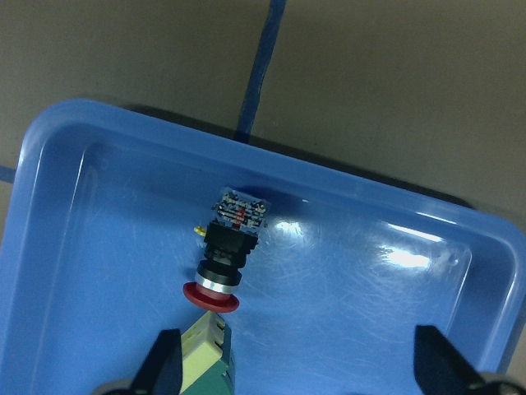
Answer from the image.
how far forward along the gripper's pointing direction is the button at x=227, y=260 relative to the finger tips 7.9 centimeters
State the lateral offset of the button at x=227, y=260 with respect to the gripper tips. 3.7 centimeters left
